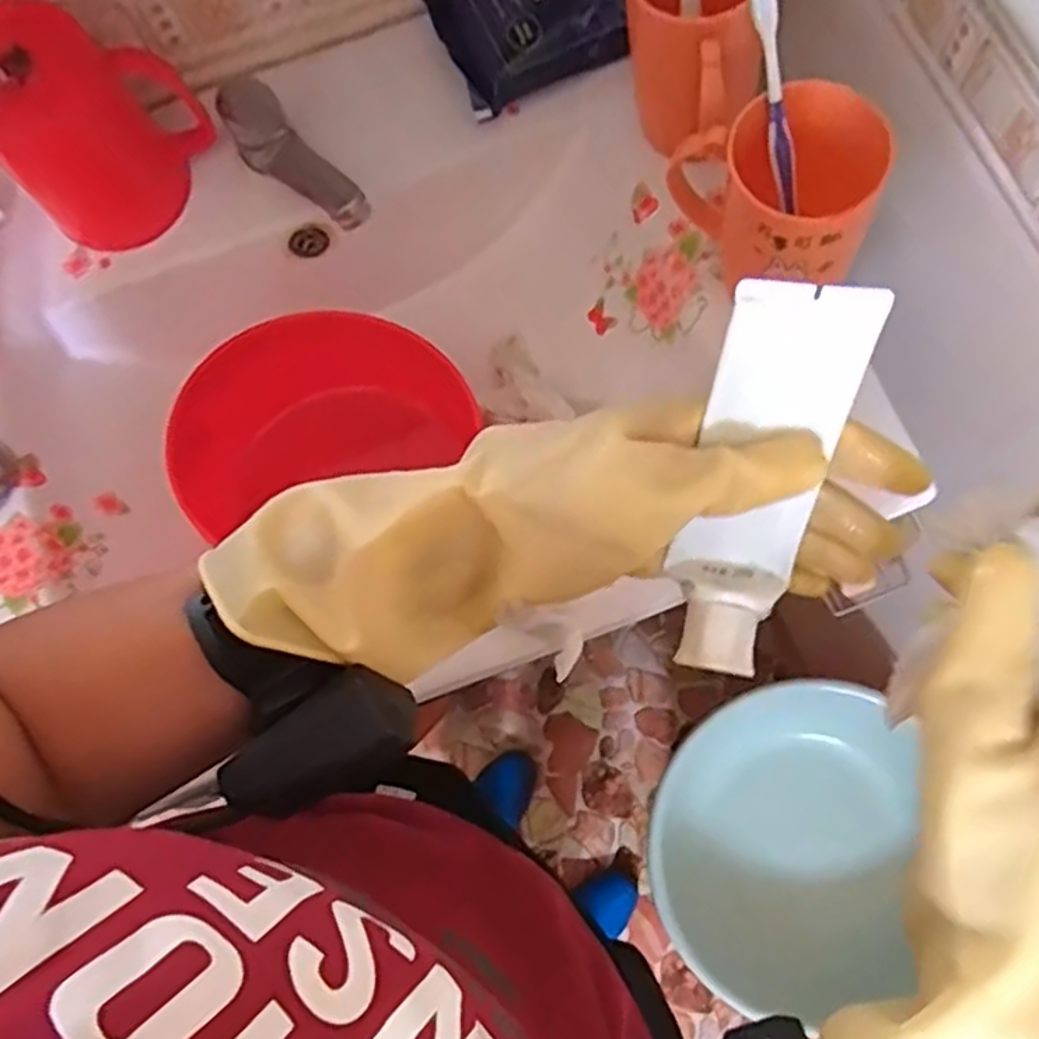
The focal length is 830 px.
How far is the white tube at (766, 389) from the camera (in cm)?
31.1
